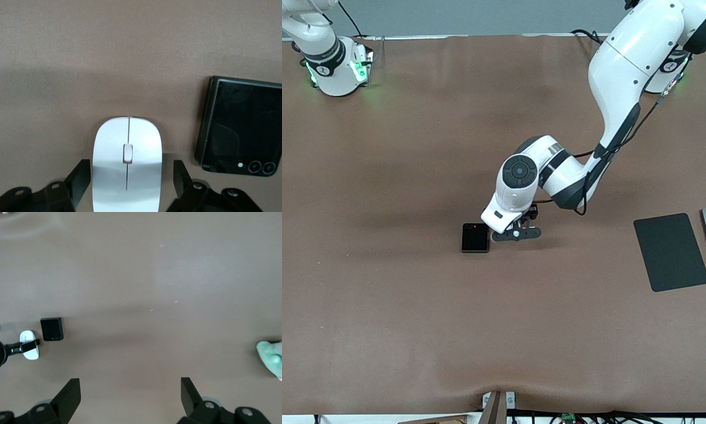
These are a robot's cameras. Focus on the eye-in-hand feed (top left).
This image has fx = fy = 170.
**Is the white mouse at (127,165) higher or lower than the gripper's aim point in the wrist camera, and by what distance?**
1.9 centimeters up

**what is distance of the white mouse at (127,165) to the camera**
~13.6 centimeters

